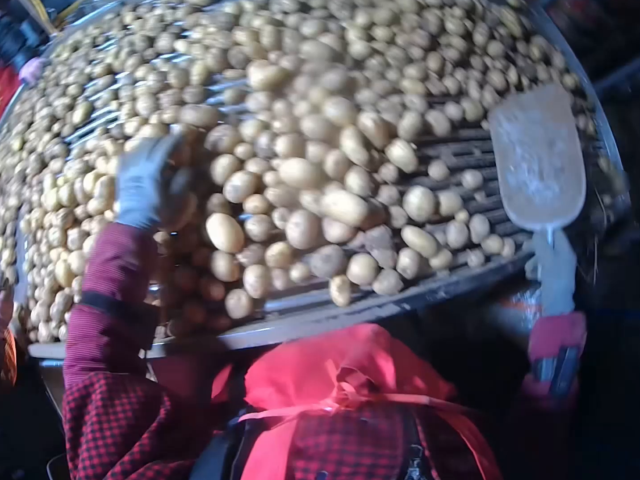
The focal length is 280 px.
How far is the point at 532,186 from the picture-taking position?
37.8 cm

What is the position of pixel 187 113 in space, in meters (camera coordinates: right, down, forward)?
(-0.234, -0.223, 0.408)

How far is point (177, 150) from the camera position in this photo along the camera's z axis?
37.0 cm

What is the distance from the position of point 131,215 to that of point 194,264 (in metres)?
0.13

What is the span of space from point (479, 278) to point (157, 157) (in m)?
0.56

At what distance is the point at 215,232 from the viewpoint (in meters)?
0.38

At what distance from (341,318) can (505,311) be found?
939 millimetres

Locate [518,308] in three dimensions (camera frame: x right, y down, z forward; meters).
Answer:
(0.821, 0.287, 0.894)

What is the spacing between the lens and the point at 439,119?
0.46 m

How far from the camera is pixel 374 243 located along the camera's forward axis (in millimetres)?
420

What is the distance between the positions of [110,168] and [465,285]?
0.65m

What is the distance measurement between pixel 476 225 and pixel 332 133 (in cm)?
30.8

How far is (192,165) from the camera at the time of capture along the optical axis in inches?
14.93

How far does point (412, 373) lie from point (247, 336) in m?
0.24

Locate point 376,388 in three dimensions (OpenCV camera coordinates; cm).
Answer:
(4.7, 12.5, 20.3)

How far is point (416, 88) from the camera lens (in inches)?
18.49

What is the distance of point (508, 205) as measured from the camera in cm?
40.8

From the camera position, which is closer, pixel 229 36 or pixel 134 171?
pixel 134 171

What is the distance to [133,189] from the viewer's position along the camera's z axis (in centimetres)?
30.9
